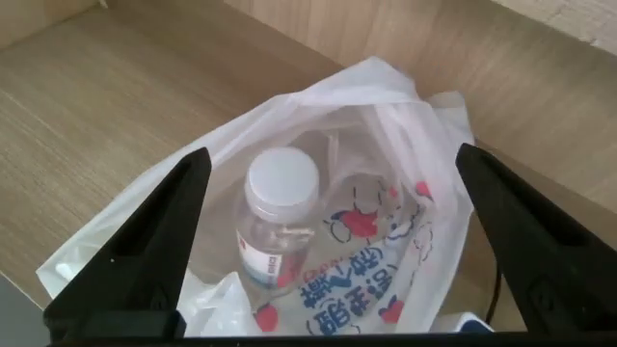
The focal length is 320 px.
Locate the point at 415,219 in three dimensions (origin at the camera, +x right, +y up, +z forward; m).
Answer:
(0.127, -0.055, 0.368)

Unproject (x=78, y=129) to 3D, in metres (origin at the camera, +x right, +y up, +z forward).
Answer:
(-0.252, 0.047, 0.343)

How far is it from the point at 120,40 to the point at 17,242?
0.917 ft

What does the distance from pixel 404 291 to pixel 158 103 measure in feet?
1.139

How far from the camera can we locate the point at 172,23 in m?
0.453

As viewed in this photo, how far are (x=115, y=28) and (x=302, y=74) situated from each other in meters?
0.265

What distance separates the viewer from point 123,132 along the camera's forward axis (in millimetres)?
351

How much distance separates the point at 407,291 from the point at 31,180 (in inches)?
15.14

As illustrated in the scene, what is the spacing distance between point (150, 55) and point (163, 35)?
0.142 ft

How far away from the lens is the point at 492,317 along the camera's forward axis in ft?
1.079

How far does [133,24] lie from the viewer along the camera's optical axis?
17.27 inches

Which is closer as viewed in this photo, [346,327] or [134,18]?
[346,327]

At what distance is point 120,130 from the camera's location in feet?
1.152

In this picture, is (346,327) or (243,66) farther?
(243,66)

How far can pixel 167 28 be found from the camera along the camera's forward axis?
0.446m

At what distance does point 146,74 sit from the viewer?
398 mm

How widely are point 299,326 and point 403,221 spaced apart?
0.541ft

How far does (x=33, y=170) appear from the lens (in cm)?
31.2

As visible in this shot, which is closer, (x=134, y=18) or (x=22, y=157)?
(x=22, y=157)

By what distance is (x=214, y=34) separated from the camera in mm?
454

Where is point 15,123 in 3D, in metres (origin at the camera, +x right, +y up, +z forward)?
(-0.312, 0.051, 0.334)
